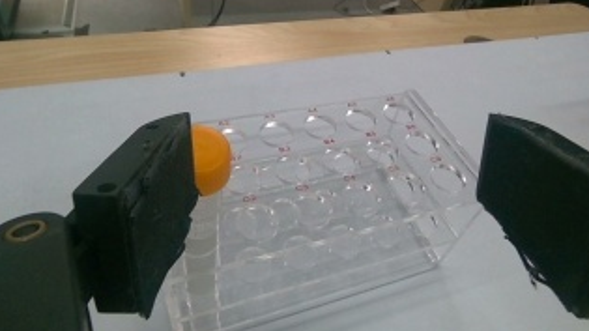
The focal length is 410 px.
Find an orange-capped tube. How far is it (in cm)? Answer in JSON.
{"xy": [212, 159], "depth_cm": 12.2}
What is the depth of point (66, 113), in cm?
29.4
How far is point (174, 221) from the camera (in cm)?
8.2
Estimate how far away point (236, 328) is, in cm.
20.2
